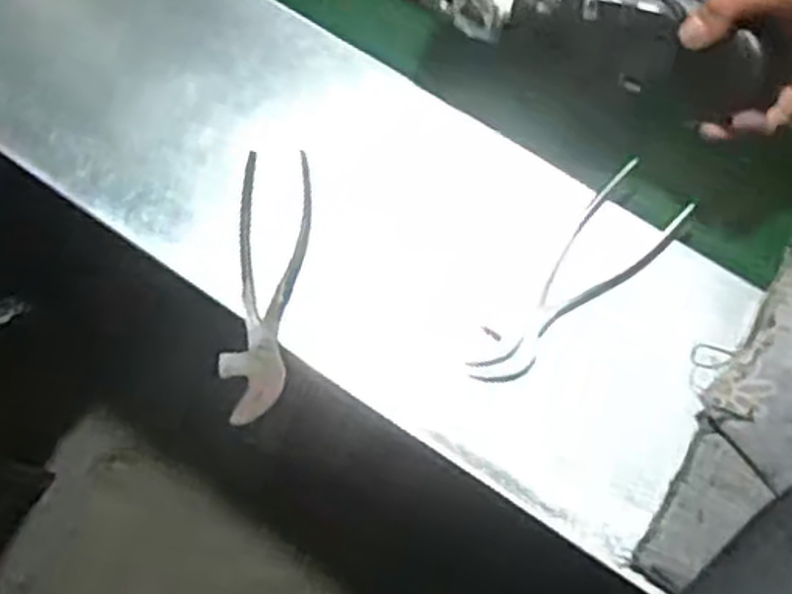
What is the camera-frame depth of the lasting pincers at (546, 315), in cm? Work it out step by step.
Edge pixels: (469, 377), (696, 204)
Physical span across the view ~ 20.0 cm
Span in the image = sqrt((696 - 469)**2 + (377 - 204)**2) = 285 px
Focal length ~ 940 px
Distance = focal length * physical span / span in the image = 940 * 20.0 / 285 = 66.0 cm
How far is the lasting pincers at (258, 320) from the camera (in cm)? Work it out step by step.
Edge pixels: (299, 151), (263, 416)
Physical span across the view ~ 19.0 cm
Span in the image = sqrt((299 - 263)**2 + (416 - 151)**2) = 267 px
Distance = focal length * physical span / span in the image = 940 * 19.0 / 267 = 66.9 cm
